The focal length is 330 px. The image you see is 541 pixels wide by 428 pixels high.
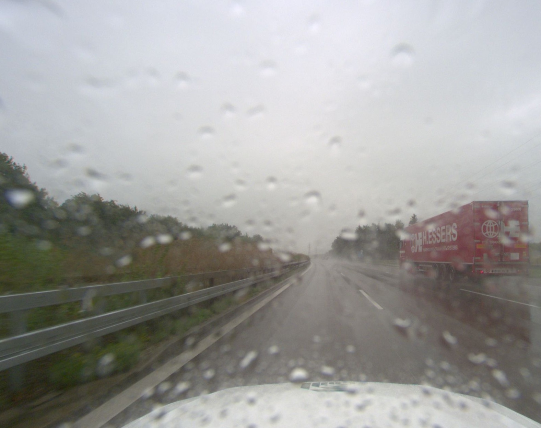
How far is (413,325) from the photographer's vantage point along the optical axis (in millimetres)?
6641

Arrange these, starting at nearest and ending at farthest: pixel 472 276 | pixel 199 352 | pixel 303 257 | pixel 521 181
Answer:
1. pixel 199 352
2. pixel 521 181
3. pixel 472 276
4. pixel 303 257

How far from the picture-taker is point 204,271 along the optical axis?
1128 cm

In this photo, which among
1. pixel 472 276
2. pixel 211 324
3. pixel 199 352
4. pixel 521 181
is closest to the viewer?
pixel 199 352

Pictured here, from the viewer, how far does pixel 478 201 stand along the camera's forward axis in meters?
12.2

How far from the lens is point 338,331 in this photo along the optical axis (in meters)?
6.39

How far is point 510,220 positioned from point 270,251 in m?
16.2

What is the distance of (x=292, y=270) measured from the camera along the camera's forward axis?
31.8 meters

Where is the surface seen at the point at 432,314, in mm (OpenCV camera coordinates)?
(4081, 2480, 7607)

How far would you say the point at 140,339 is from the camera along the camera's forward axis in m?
5.54

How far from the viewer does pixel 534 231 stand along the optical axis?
12825 mm

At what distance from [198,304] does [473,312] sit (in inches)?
455

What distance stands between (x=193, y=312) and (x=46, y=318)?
313cm

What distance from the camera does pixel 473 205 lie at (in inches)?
540

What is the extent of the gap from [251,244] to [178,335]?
13594 millimetres

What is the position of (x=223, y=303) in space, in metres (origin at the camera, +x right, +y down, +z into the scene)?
(-1.33, 2.64, 9.96)

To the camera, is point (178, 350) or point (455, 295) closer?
point (178, 350)

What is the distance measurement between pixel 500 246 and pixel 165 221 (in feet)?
198

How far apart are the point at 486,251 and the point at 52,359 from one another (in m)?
14.8

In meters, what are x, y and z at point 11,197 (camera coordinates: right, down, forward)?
(-24.60, -1.18, 37.31)

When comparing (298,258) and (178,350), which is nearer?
(178,350)

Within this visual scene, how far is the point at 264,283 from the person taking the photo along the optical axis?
17.9 metres
